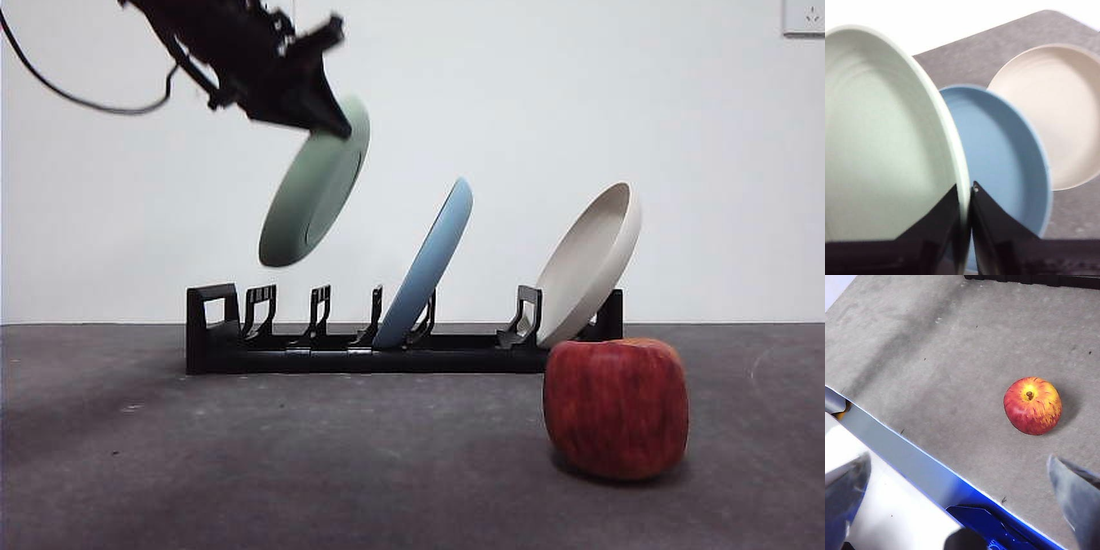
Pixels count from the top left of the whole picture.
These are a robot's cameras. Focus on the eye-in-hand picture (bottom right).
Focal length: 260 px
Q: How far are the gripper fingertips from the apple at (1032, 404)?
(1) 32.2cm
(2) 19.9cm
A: 2
